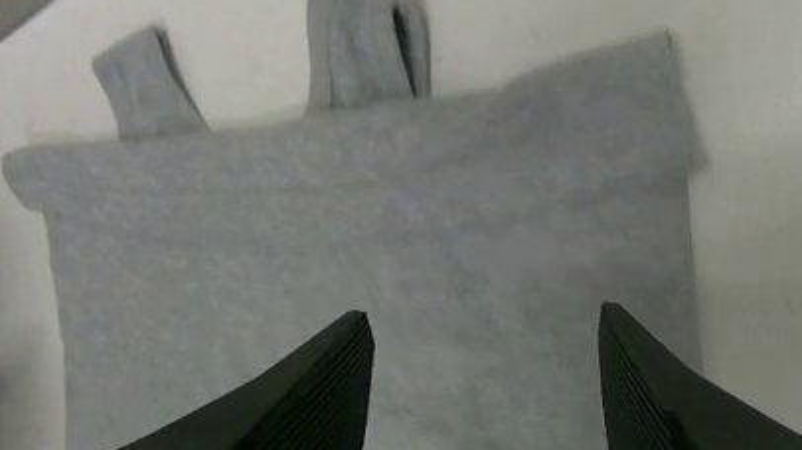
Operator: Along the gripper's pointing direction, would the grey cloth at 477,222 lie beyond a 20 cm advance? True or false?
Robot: False
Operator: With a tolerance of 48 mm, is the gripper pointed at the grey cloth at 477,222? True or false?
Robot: False
